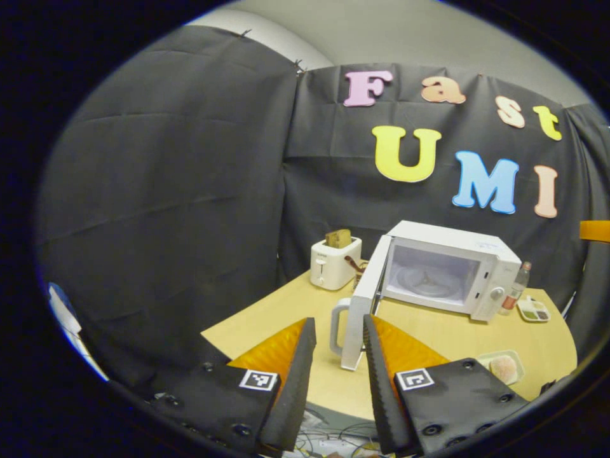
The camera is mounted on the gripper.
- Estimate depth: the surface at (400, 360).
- Around 6.9 cm
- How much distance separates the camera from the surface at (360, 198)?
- Around 99.7 cm
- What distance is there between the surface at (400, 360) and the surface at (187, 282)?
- Around 87.3 cm
